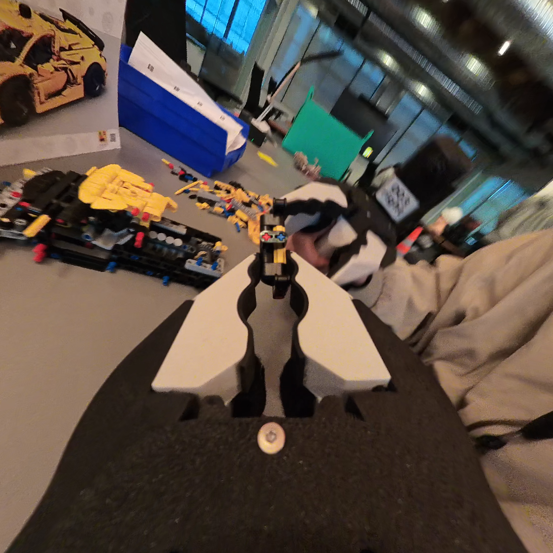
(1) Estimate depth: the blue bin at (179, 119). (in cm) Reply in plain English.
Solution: Measured from the camera, the blue bin at (179, 119) is 42.4 cm away.
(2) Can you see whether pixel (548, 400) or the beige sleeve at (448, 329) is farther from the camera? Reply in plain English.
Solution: From the camera's viewpoint, the farther of pixel (548, 400) and the beige sleeve at (448, 329) is the beige sleeve at (448, 329).
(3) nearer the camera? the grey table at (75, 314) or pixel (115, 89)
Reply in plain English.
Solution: Comparing the grey table at (75, 314) with pixel (115, 89), the nearer to the camera is the grey table at (75, 314).
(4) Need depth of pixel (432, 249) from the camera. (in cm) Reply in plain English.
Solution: Pixel (432, 249) has a depth from the camera of 370.9 cm.
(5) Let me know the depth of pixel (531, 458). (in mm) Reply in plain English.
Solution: From the lens, pixel (531, 458) is about 217 mm away.
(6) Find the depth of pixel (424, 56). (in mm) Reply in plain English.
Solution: Measured from the camera, pixel (424, 56) is 4030 mm away.
